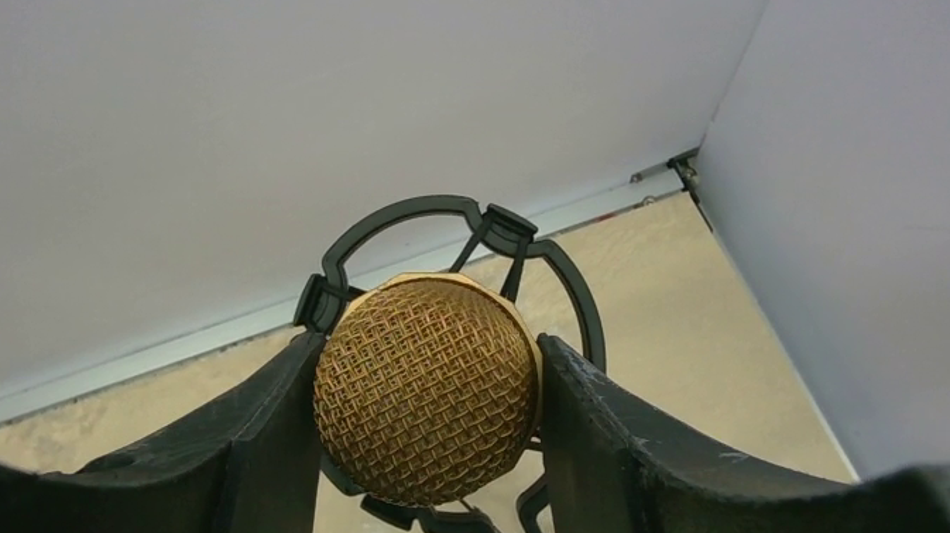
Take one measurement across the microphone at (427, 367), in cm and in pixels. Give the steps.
Real size ≈ 4.6 cm
Opposite edges: (427, 274), (427, 505)
Apparent size = 505 - 274 = 231 px
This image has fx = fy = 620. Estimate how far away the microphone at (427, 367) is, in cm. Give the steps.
Depth = focal length · real size / apparent size = 620 · 4.6 / 231 = 12.3 cm
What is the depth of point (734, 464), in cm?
7.4
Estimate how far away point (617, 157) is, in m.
0.520
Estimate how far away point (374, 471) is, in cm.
11.6
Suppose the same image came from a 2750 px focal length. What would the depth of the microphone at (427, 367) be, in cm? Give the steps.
Depth = focal length · real size / apparent size = 2750 · 4.6 / 231 = 54.8 cm
